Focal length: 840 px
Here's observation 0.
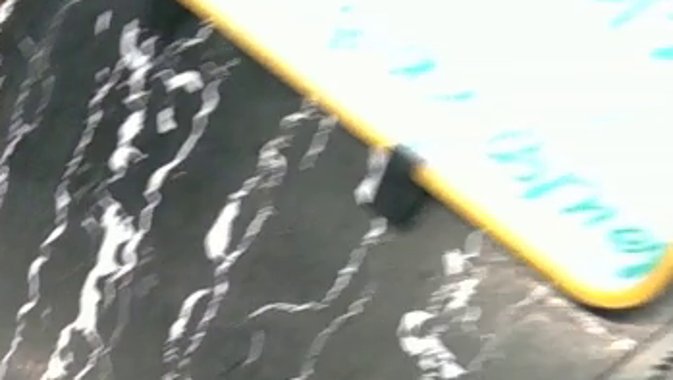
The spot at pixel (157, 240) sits 0.389 meters from the camera.
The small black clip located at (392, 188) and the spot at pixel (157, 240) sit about 0.114 meters from each other.
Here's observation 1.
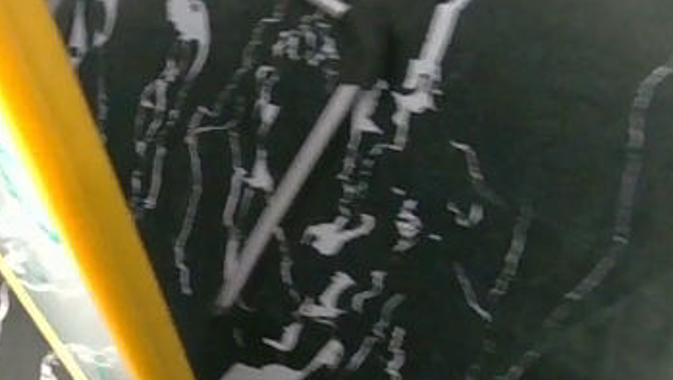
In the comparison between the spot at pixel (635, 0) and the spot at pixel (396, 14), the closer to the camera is the spot at pixel (635, 0).
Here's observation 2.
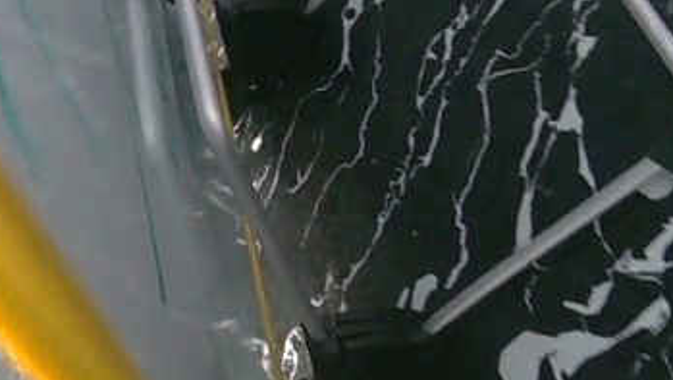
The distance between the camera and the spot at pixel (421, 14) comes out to 0.303 meters.
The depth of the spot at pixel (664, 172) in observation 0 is 0.260 meters.
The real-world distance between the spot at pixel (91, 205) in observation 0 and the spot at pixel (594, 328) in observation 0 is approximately 0.237 meters.
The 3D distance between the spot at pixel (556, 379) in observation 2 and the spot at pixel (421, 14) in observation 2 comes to 0.138 meters.
